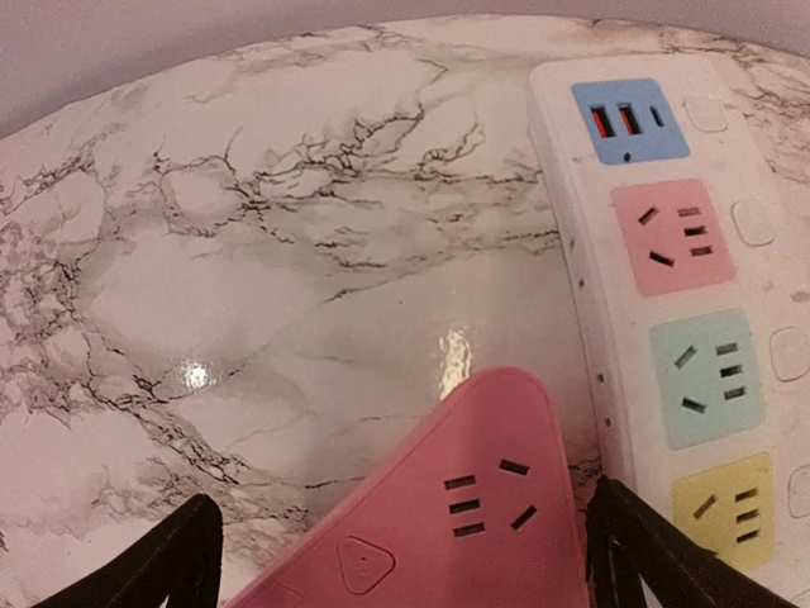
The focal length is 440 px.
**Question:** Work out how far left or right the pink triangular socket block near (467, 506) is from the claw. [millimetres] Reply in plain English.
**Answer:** Measured left/right from the fingertips, the pink triangular socket block near (467, 506) sits 17 mm right.

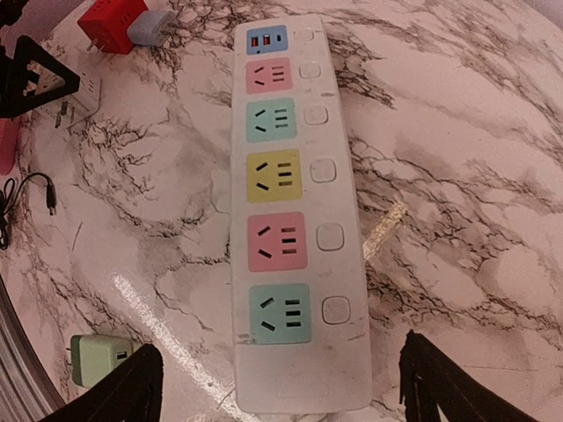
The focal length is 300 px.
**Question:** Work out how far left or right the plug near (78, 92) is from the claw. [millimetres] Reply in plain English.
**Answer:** Measured left/right from the fingertips, the plug near (78, 92) sits 191 mm left.

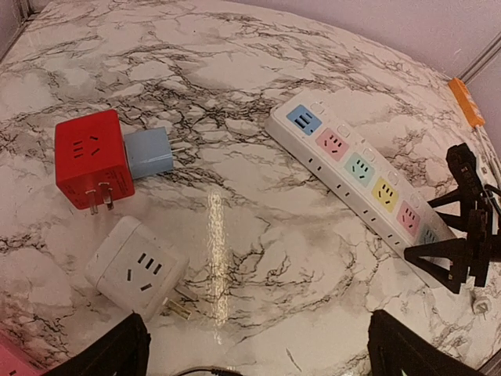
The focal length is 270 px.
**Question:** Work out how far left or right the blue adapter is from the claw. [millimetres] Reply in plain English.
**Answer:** Measured left/right from the fingertips, the blue adapter sits 98 mm left.

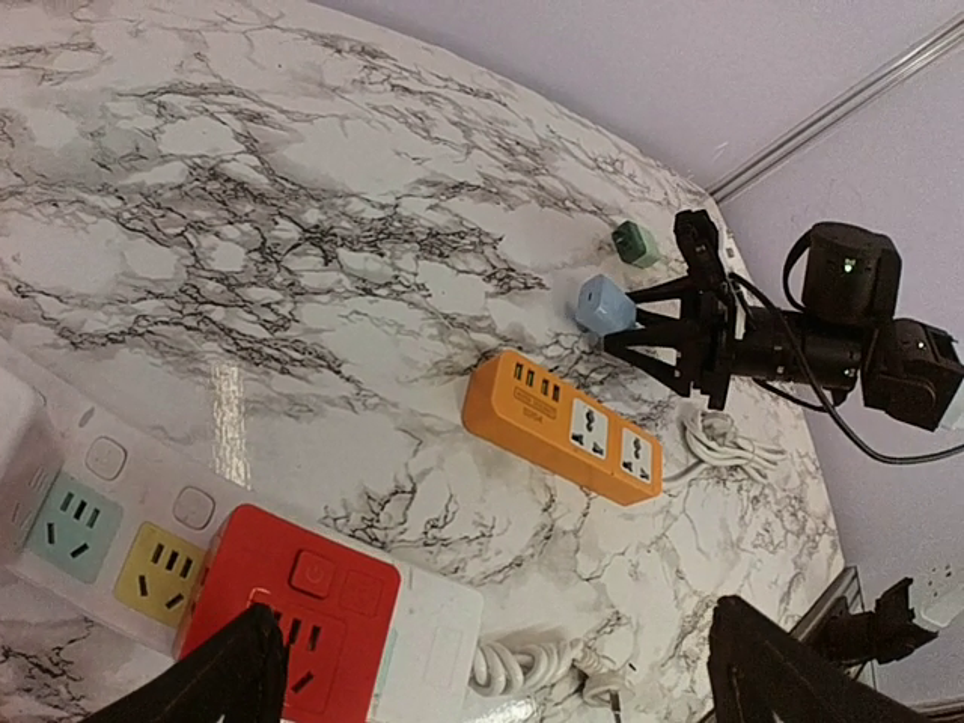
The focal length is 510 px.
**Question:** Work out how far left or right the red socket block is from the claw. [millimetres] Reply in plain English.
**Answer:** Measured left/right from the fingertips, the red socket block sits 61 mm left.

